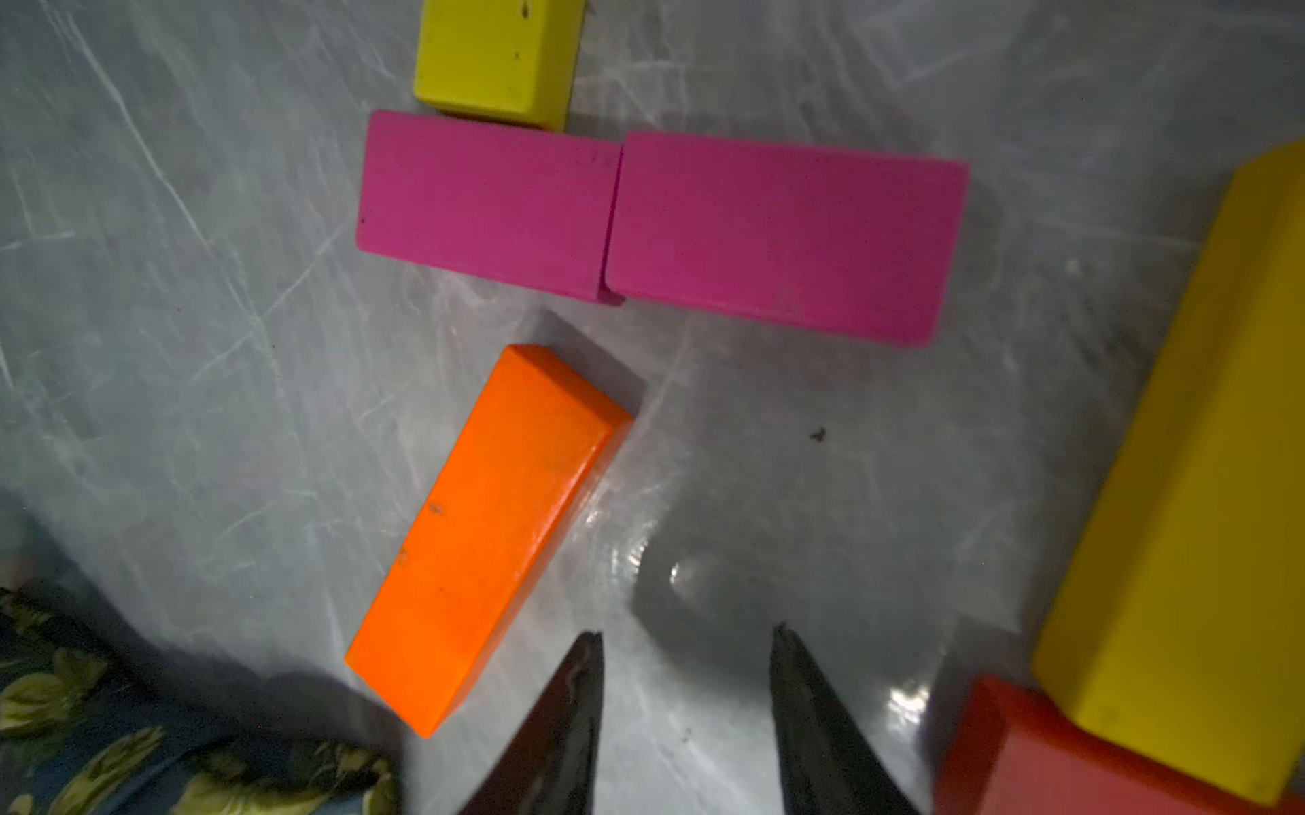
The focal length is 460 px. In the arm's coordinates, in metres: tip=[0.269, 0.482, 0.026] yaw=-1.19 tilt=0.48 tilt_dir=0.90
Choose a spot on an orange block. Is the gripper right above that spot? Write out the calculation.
Orange block: at (486, 537)
Going straight down, the gripper lands at: (683, 629)
Offset right in the image ≈ -0.041 m
Offset up in the image ≈ 0.022 m
Image right, in the arm's axes = (cos(yaw), sin(yaw)) = (cos(-1.19), sin(-1.19)) = (0.372, -0.928)
Image up, in the arm's axes = (-sin(yaw), cos(yaw)) = (0.928, 0.372)
Move = offset right · image right + offset up · image up = -0.041 · (0.372, -0.928) + 0.022 · (0.928, 0.372) = (0.005, 0.046) m
Target = tip + move = (0.269, 0.482) + (0.005, 0.046) = (0.274, 0.528) m
Length of the move = √(0.005² + 0.046²) = 0.046 m
Lined up (within 0.02 m)? 0.046 ≥ 0.02, so no
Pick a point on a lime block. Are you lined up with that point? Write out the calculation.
Lime block: at (496, 59)
Going straight down, the gripper lands at: (683, 629)
Offset right in the image ≈ -0.035 m
Offset up in the image ≈ 0.113 m
Image right, in the arm's axes = (cos(yaw), sin(yaw)) = (cos(-1.19), sin(-1.19)) = (0.372, -0.928)
Image up, in the arm's axes = (-sin(yaw), cos(yaw)) = (0.928, 0.372)
Move = offset right · image right + offset up · image up = -0.035 · (0.372, -0.928) + 0.113 · (0.928, 0.372) = (0.092, 0.075) m
Target = tip + move = (0.269, 0.482) + (0.092, 0.075) = (0.361, 0.557) m
Length of the move = √(0.092² + 0.075²) = 0.119 m
Lined up (within 0.02 m)? 0.119 ≥ 0.02, so no
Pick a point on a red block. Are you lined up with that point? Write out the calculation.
Red block: at (1004, 755)
Going straight down, the gripper lands at: (683, 629)
Offset right in the image ≈ 0.060 m
Offset up in the image ≈ -0.007 m
Image right, in the arm's axes = (cos(yaw), sin(yaw)) = (cos(-1.19), sin(-1.19)) = (0.372, -0.928)
Image up, in the arm's axes = (-sin(yaw), cos(yaw)) = (0.928, 0.372)
Move = offset right · image right + offset up · image up = 0.060 · (0.372, -0.928) + (-0.007) · (0.928, 0.372) = (0.016, -0.058) m
Target = tip + move = (0.269, 0.482) + (0.016, -0.058) = (0.285, 0.424) m
Length of the move = √(0.016² + (-0.058)²) = 0.060 m
Lined up (within 0.02 m)? 0.060 ≥ 0.02, so no
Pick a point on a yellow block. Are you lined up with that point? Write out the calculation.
Yellow block: at (1187, 495)
Going straight down, the gripper lands at: (683, 629)
Offset right in the image ≈ 0.082 m
Offset up in the image ≈ 0.038 m
Image right, in the arm's axes = (cos(yaw), sin(yaw)) = (cos(-1.19), sin(-1.19)) = (0.372, -0.928)
Image up, in the arm's axes = (-sin(yaw), cos(yaw)) = (0.928, 0.372)
Move = offset right · image right + offset up · image up = 0.082 · (0.372, -0.928) + 0.038 · (0.928, 0.372) = (0.066, -0.062) m
Target = tip + move = (0.269, 0.482) + (0.066, -0.062) = (0.335, 0.420) m
Length of the move = √(0.066² + (-0.062)²) = 0.091 m
Lined up (within 0.02 m)? 0.091 ≥ 0.02, so no
